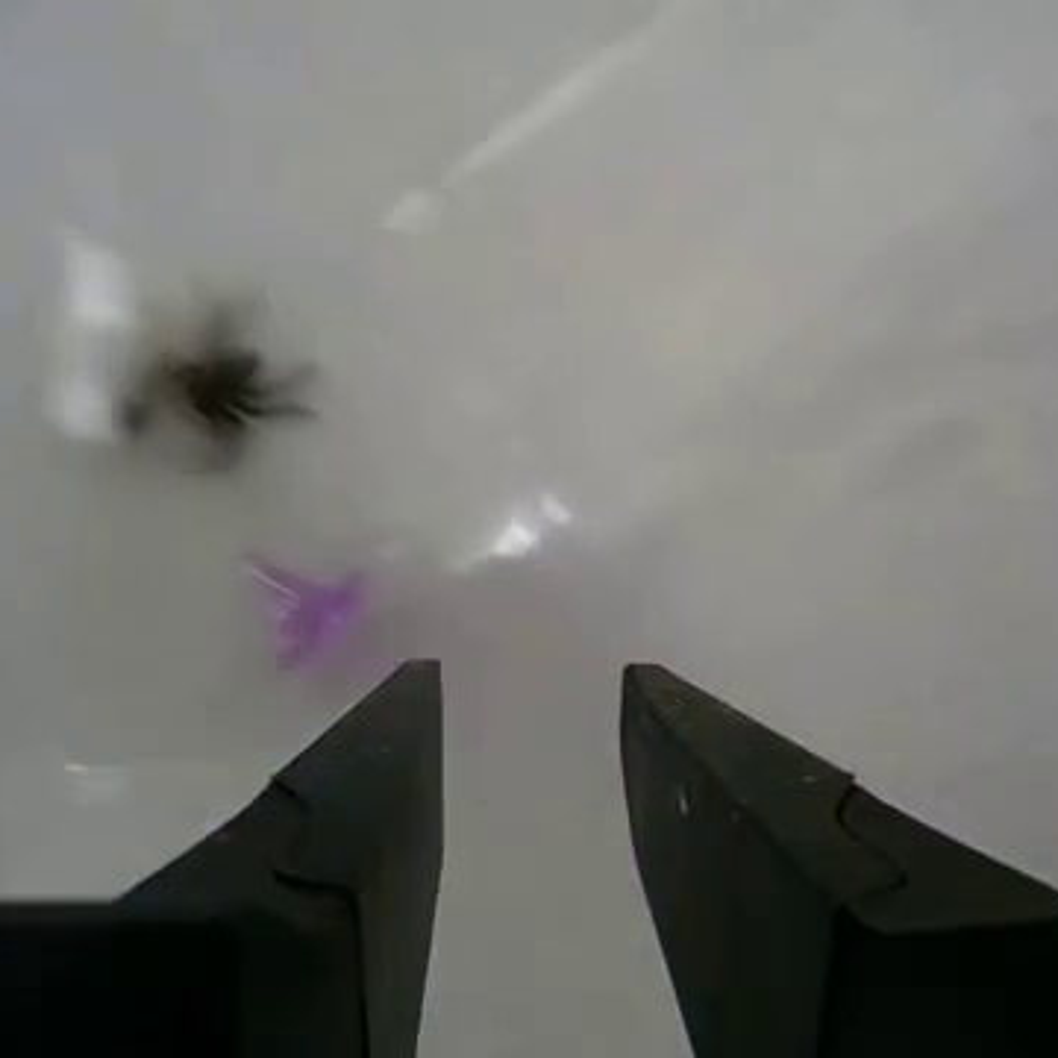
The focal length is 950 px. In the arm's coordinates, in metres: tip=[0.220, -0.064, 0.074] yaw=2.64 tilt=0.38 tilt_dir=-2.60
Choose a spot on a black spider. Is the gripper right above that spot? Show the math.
Black spider: at (216, 383)
Where the gripper would land: (419, 626)
Offset right in the picture: about -0.039 m
Offset up in the picture: about 0.047 m
Picture right, in the arm's axes = (cos(yaw), sin(yaw)) = (cos(2.64), sin(2.64)) = (-0.877, 0.481)
Picture up, in the arm's axes = (-sin(yaw), cos(yaw)) = (-0.481, -0.877)
Move = offset right * picture right + offset up * picture up = -0.039 * (-0.877, 0.481) + 0.047 * (-0.481, -0.877) = (0.012, -0.060) m
Goal = tip + move = (0.220, -0.064) + (0.012, -0.060) = (0.232, -0.124) m
Length of the move = sqrt(0.012^2 + (-0.060)^2) = 0.061 m
Lined up (within 0.02 m)? 0.061 >= 0.02, so no
